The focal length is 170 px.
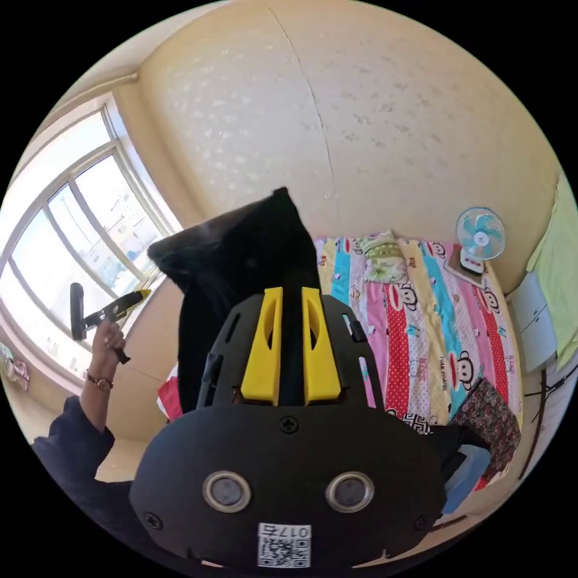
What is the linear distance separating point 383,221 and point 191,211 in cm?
198.7

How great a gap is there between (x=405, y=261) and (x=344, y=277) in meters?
0.517

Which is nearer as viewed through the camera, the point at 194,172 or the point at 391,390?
the point at 391,390

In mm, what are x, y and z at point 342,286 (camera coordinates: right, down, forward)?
(385, -45, 1143)

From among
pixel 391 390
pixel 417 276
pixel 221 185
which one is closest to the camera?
pixel 391 390

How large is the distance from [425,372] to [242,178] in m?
1.982

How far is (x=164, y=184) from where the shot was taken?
4.065ft

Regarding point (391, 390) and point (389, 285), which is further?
point (389, 285)

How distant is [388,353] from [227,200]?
75.25 inches

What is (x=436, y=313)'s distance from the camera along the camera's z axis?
0.785m

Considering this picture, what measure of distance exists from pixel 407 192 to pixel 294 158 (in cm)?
92.6

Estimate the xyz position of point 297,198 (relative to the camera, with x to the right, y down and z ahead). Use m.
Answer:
(0.081, -0.828, 1.321)

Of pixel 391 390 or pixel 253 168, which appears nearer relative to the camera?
pixel 391 390

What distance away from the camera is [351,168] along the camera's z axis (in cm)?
98.3

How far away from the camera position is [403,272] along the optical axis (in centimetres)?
100.9

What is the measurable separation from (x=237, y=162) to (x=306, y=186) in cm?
67.6

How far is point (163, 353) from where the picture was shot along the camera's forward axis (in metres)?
1.352

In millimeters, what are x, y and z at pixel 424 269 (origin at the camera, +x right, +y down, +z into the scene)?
(1029, -180, 1006)

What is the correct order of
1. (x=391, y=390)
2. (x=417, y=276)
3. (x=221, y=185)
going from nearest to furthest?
(x=391, y=390), (x=417, y=276), (x=221, y=185)

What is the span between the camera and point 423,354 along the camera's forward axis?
0.685 m

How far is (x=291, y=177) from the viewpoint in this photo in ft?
3.925

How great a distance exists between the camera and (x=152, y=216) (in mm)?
1358

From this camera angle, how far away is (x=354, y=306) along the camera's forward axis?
1014 millimetres
